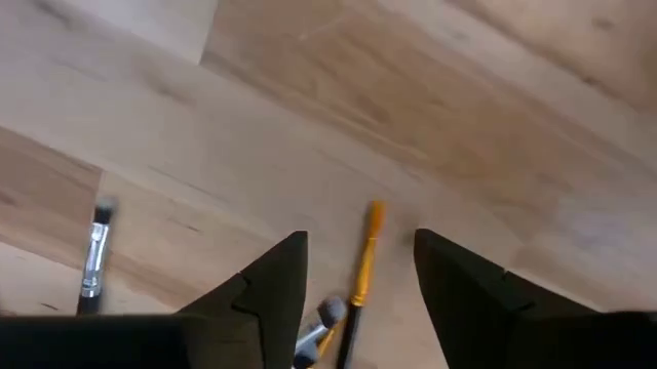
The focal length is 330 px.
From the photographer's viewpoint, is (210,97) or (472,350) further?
(210,97)

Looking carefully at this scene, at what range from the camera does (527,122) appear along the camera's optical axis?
101 millimetres

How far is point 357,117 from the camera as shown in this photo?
0.333 feet

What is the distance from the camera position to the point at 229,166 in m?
0.108

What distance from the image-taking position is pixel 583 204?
0.111 meters

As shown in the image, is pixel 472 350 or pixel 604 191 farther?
pixel 604 191

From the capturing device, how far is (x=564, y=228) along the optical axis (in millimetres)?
114

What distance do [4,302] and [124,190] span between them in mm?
75

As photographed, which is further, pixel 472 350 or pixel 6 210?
pixel 6 210

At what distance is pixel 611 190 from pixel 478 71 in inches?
2.41

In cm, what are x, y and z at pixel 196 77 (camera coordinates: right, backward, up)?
(-4.1, -9.8, 3.2)

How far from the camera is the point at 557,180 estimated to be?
4.25 inches

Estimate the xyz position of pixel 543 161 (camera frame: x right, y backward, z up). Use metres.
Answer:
(0.066, -0.106, 0.008)

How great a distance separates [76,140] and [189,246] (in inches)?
1.92

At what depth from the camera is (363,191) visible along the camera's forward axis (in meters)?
0.110

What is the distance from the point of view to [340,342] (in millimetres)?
134

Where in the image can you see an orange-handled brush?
(363, 261)
